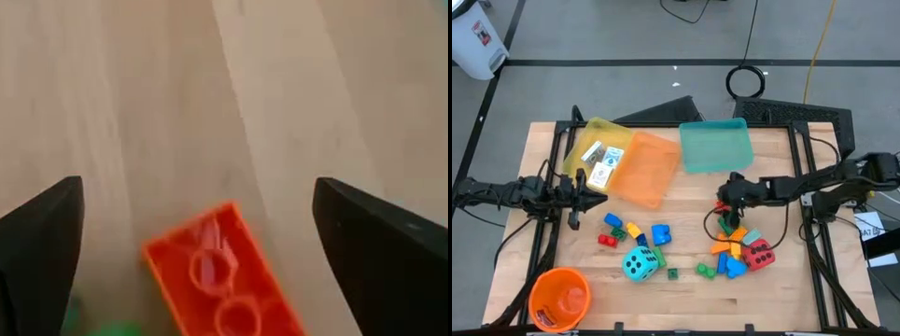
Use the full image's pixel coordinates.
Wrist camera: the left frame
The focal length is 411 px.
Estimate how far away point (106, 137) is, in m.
0.15
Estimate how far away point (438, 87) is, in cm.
16.6
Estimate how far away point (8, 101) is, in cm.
15.8
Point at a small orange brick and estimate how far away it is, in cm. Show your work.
Pixel: (224, 293)
Endpoints: (177, 322), (271, 274)
Size in the image = √((271 - 177)² + (322 - 274)²) = 106 px
True size ≈ 3.0 cm
Distance from the camera = focal length · true size / size in the image = 411 · 3.0 / 106 = 11.6 cm
